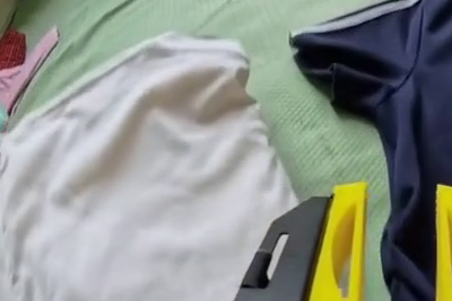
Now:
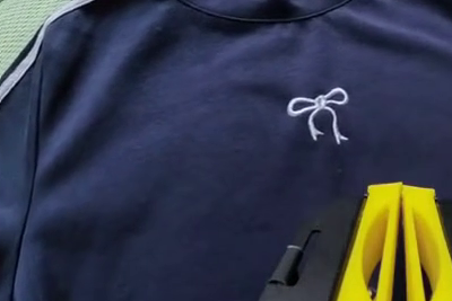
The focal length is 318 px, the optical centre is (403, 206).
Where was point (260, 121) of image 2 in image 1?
out of view
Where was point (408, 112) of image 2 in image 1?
out of view
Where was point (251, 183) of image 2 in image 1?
out of view
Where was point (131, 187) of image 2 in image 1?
[428, 62]
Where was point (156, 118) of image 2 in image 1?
[431, 38]
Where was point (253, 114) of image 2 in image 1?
out of view
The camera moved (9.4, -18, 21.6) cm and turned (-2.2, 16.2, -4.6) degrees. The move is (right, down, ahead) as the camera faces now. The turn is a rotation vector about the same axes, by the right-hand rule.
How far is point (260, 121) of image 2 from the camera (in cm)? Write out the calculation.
Same point in image 1: out of view, so can't triangulate
Depth ≈ 16.8 cm
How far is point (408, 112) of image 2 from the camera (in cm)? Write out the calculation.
Same point in image 1: out of view, so can't triangulate
Depth ≈ 19.6 cm
